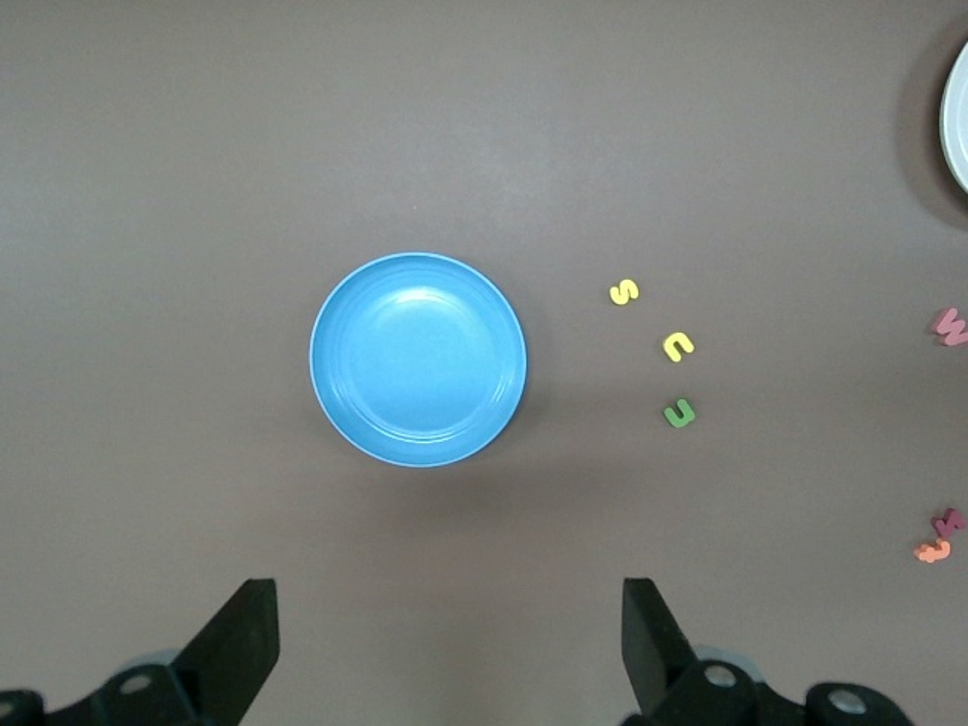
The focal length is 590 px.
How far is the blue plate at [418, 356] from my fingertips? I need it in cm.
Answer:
39.9
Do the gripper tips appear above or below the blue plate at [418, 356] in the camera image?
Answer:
below
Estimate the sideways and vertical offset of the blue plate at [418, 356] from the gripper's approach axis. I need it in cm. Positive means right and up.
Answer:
-5.7, 4.1
